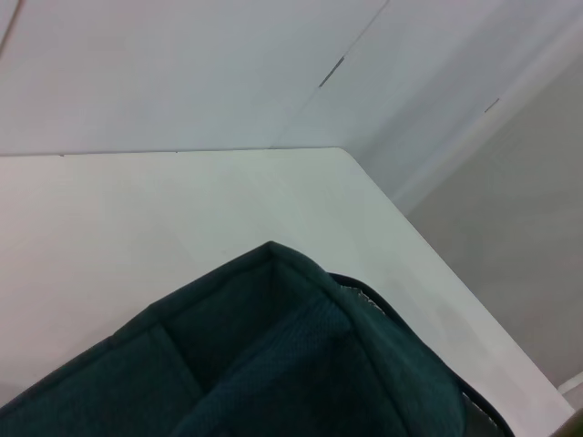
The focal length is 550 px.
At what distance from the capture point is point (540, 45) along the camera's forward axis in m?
1.11

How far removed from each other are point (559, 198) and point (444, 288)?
909 mm

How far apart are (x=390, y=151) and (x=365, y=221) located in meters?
0.34

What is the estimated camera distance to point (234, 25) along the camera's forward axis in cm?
46.3

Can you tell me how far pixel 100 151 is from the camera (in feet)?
1.63

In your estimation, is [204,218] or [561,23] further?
[561,23]

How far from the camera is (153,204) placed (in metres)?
0.50

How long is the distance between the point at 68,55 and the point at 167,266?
17.6 centimetres

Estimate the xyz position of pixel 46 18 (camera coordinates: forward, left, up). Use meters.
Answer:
(0.346, 0.148, 0.125)

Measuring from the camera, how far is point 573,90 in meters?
1.46

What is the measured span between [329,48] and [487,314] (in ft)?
1.49

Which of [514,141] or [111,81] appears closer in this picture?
[111,81]

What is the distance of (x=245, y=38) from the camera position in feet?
1.60

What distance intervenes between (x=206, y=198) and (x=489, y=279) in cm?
125.7

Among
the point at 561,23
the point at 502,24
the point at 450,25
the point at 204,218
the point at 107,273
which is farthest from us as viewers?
the point at 561,23

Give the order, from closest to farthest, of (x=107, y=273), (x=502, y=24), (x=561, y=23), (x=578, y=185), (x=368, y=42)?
(x=107, y=273), (x=368, y=42), (x=502, y=24), (x=561, y=23), (x=578, y=185)

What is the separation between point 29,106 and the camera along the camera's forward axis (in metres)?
0.40

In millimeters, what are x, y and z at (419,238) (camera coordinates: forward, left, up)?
(834, -201, -27)

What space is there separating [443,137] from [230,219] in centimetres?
80.0

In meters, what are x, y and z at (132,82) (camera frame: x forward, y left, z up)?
(0.445, 0.122, 0.111)

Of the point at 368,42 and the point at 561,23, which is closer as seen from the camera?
the point at 368,42

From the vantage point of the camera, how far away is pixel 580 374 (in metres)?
1.54

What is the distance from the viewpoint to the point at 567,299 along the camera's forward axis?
4.975ft
